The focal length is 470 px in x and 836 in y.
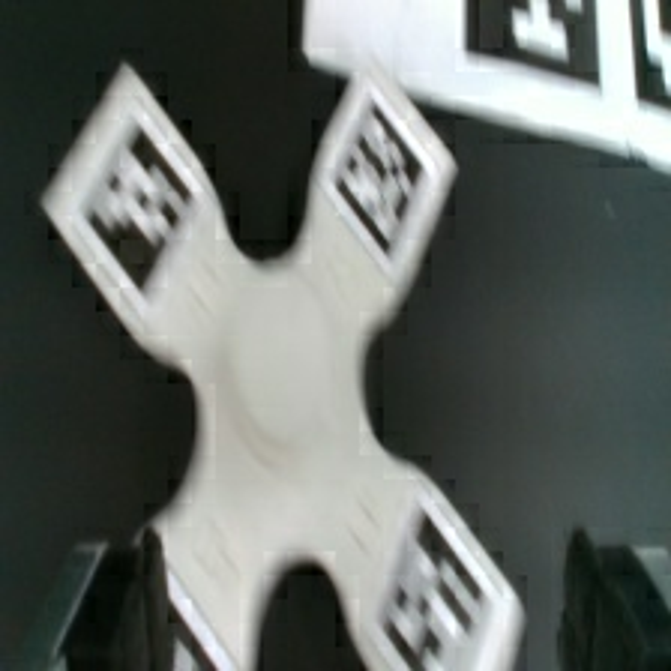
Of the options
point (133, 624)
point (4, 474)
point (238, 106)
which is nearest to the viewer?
point (133, 624)

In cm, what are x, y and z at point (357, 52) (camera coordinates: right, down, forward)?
(0.6, -5.0, 15.2)

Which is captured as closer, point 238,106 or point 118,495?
point 118,495

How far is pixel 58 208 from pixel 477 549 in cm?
11.8

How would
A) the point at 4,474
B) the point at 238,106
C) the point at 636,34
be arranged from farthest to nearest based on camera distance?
1. the point at 636,34
2. the point at 238,106
3. the point at 4,474

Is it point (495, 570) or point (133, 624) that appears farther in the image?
point (495, 570)

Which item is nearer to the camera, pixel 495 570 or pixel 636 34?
pixel 495 570

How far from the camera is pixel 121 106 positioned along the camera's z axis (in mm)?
128

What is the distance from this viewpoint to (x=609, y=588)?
0.073 m

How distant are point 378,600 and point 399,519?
0.012 metres

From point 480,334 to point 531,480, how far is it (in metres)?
0.028

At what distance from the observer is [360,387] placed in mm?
135

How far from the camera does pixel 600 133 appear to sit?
0.159 meters

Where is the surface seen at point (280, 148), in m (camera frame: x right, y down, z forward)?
(-0.018, -0.031, 0.143)

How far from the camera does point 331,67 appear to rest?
150mm

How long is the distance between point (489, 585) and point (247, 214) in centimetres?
8.7

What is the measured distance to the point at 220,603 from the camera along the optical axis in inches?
4.35

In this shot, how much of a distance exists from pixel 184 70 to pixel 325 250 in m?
0.056

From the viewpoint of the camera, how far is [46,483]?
0.120m

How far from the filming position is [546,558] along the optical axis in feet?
0.439

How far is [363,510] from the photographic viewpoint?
0.387 feet

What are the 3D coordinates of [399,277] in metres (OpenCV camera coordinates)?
(0.017, -0.008, 0.130)
